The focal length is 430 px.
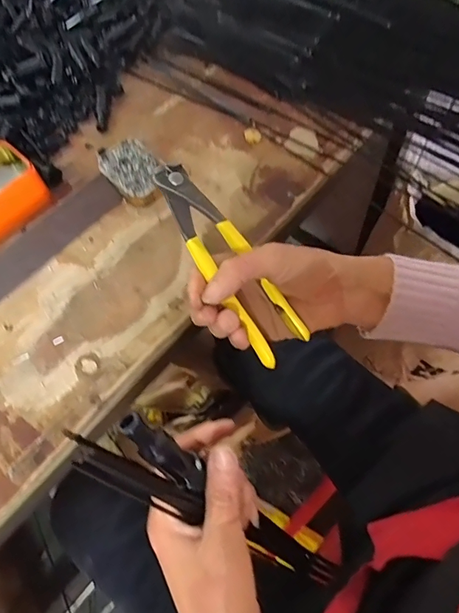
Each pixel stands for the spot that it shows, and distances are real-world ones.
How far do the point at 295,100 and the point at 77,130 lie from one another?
28.7 centimetres

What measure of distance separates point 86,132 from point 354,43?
363mm

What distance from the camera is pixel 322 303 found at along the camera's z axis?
1.045 ft

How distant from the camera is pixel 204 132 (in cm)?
54.6

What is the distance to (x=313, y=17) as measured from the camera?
21.99 inches

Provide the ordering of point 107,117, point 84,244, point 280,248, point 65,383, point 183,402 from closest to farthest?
point 280,248, point 65,383, point 84,244, point 107,117, point 183,402

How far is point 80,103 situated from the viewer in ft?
1.881

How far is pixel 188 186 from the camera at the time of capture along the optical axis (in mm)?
321

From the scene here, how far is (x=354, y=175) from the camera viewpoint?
3.346 feet

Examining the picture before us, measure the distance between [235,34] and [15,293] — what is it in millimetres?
447

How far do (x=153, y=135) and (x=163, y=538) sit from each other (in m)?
0.471

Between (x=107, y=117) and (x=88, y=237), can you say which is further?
(x=107, y=117)

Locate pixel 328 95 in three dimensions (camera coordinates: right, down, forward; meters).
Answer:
(0.126, -0.267, 0.542)

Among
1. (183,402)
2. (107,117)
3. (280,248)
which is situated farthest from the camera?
(183,402)

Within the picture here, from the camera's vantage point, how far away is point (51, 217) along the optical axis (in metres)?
0.508

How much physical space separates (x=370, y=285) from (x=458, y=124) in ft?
1.085

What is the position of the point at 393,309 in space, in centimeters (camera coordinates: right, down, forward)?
(12.4, 0.2, 32.2)

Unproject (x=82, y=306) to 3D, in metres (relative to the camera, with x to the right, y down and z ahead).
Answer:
(-0.157, 0.000, 0.454)

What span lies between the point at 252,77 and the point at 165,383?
73.2 cm

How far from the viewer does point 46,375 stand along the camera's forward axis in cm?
42.0

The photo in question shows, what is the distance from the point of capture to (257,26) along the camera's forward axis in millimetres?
572

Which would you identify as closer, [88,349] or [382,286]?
[382,286]

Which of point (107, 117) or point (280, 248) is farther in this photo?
point (107, 117)
